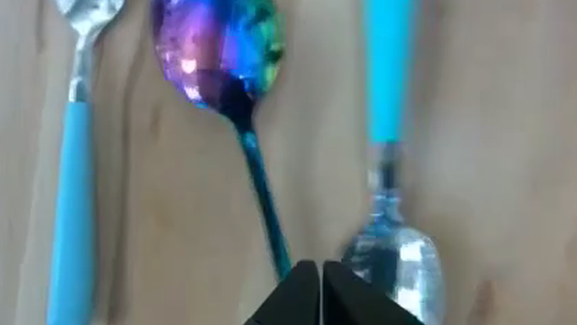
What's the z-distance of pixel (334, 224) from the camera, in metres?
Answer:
0.171 metres
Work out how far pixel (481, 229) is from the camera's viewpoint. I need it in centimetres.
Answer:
16.9 centimetres
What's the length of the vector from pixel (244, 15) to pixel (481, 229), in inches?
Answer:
4.6 inches
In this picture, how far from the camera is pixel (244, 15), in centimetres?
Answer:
15.7 centimetres
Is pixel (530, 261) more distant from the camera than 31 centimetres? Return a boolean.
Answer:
false
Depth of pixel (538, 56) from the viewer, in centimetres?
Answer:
16.7 centimetres
